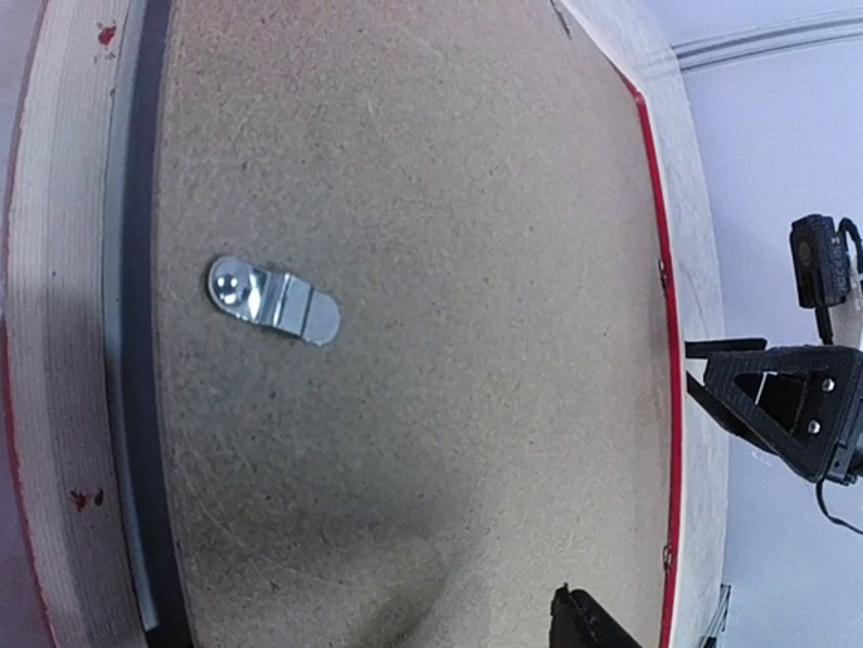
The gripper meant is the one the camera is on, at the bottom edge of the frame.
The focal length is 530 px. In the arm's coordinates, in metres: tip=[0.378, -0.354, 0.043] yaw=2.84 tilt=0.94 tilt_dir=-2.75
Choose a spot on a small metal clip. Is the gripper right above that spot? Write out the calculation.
Small metal clip: at (270, 299)
Going straight down, the gripper lands at: (350, 599)
Offset right in the image: about -0.018 m
Offset up in the image: about 0.064 m
Image right, in the arm's axes = (cos(yaw), sin(yaw)) = (cos(2.84), sin(2.84)) = (-0.955, 0.297)
Image up, in the arm's axes = (-sin(yaw), cos(yaw)) = (-0.297, -0.955)
Move = offset right * image right + offset up * image up = -0.018 * (-0.955, 0.297) + 0.064 * (-0.297, -0.955) = (-0.002, -0.066) m
Goal = tip + move = (0.378, -0.354) + (-0.002, -0.066) = (0.376, -0.420) m
Length of the move = sqrt((-0.002)^2 + (-0.066)^2) = 0.066 m
Lined up (within 0.02 m)? 0.066 >= 0.02, so no
